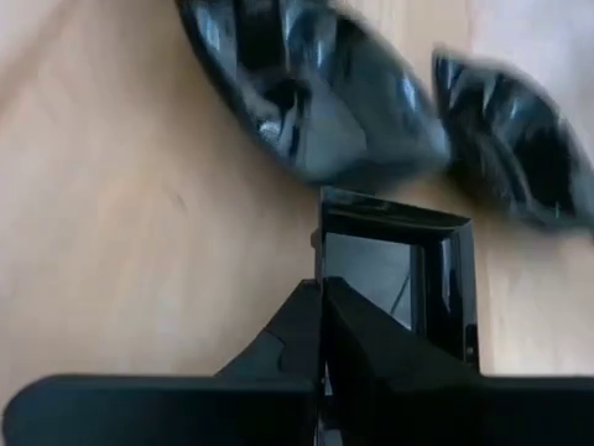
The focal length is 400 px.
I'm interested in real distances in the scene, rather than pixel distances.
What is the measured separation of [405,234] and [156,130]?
0.089m

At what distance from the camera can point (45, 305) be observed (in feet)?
0.330

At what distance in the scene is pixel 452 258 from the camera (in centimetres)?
12.9

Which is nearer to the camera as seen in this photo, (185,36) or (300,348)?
(300,348)

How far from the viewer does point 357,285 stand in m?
0.122

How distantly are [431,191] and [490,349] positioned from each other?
2.73 inches

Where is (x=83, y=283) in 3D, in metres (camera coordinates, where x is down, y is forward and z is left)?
(0.016, 0.107, 0.058)

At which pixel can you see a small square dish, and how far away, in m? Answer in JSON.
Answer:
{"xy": [394, 266], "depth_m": 0.129}

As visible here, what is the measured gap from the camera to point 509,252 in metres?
0.189

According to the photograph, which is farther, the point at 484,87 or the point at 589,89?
the point at 589,89

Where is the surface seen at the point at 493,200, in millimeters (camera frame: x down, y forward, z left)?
(-10, 176, -84)

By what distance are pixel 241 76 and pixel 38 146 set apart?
0.065 metres

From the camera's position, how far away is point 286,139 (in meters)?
0.127

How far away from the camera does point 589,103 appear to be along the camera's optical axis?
28.6 cm

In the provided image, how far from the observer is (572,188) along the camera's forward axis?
185mm

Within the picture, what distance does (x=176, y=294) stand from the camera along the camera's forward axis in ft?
0.382

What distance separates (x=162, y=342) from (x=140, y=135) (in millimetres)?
67

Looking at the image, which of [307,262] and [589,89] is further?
[589,89]
